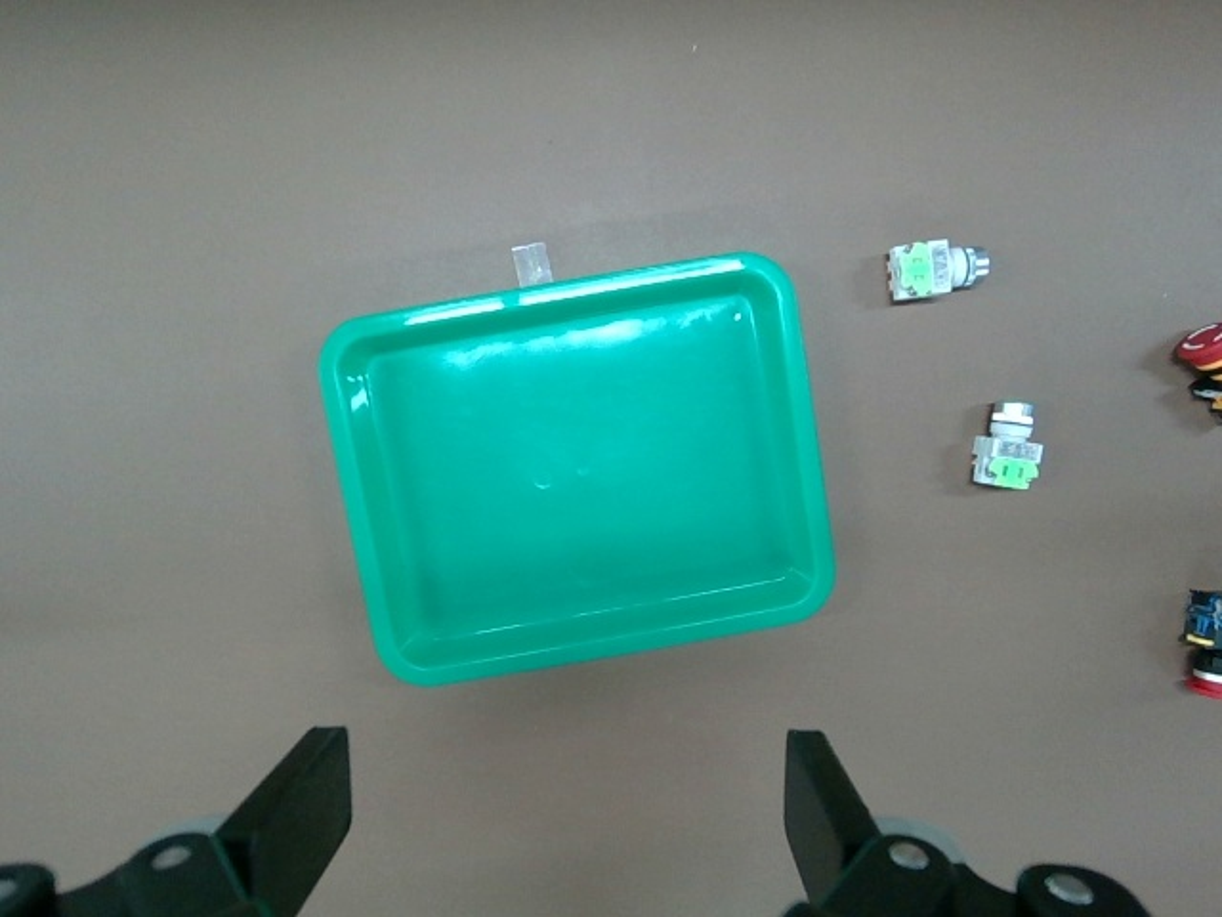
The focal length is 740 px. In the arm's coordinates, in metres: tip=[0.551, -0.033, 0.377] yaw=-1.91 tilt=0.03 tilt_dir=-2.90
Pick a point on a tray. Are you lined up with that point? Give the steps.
Tray: pixel (579, 459)
Going straight down, the gripper lands at: (594, 491)
Offset right in the image ≈ -0.011 m
Offset up in the image ≈ 0.024 m
Image right, in the arm's axes = (cos(yaw), sin(yaw)) = (cos(-1.91), sin(-1.91)) = (-0.333, -0.943)
Image up, in the arm's axes = (-sin(yaw), cos(yaw)) = (0.943, -0.333)
Move = offset right * image right + offset up * image up = -0.011 * (-0.333, -0.943) + 0.024 * (0.943, -0.333) = (0.026, 0.002) m
New position = tip + move = (0.551, -0.033) + (0.026, 0.002) = (0.577, -0.031) m
Length of the move = sqrt(0.026^2 + 0.002^2) = 0.026 m
Lined up (within 0.02 m)? 0.026 >= 0.02, so no
